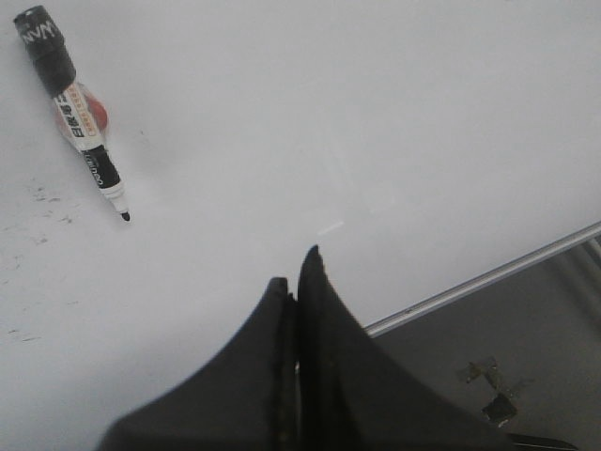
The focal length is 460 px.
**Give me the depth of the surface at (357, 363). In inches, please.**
3.0

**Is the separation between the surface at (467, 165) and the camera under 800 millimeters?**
Yep.

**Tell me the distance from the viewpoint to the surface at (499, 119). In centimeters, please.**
39.7

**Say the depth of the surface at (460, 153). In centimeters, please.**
40.1

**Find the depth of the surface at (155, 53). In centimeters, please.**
29.0

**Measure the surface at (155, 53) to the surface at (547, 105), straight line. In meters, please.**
0.329

